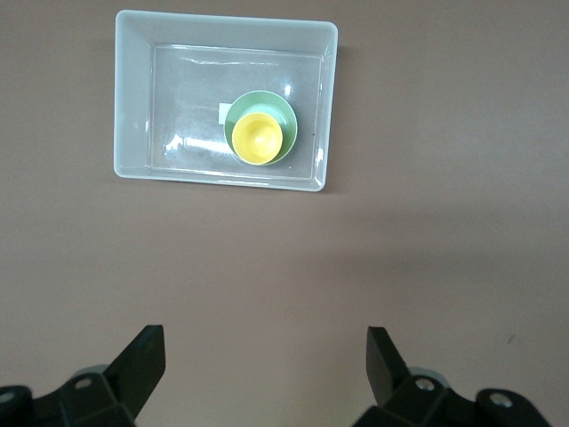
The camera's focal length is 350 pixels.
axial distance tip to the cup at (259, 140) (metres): 0.394
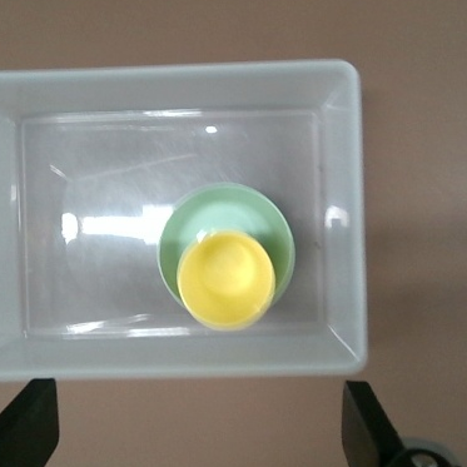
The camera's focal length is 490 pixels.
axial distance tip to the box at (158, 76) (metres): 0.239
